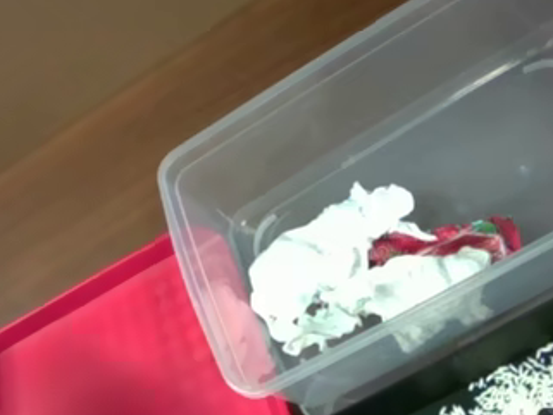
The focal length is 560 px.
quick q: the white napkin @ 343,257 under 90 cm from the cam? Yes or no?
Yes

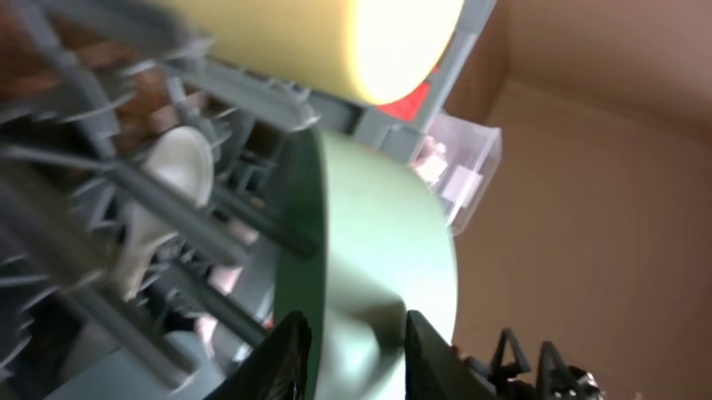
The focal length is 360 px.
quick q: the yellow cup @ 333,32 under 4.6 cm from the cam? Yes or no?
No

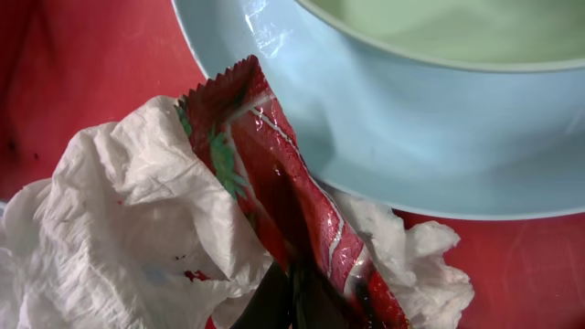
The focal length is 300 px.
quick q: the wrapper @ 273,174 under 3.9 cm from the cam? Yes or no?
No

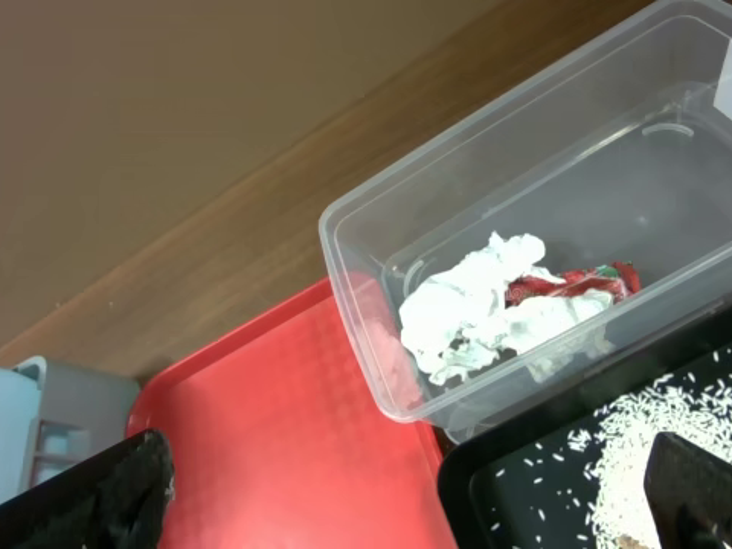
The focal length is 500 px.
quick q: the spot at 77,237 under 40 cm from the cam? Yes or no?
No

